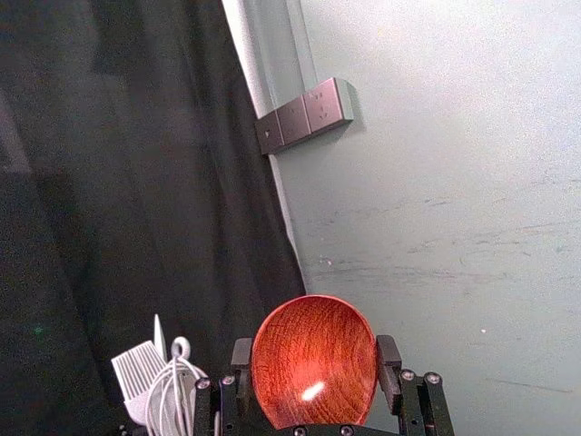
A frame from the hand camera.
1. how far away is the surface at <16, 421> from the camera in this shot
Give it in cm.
64.9
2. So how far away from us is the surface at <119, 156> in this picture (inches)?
30.4
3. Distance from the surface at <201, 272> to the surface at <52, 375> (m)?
0.349
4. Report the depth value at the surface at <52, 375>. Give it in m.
0.685
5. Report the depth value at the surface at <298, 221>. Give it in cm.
90.4
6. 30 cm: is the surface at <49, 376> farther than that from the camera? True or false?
true
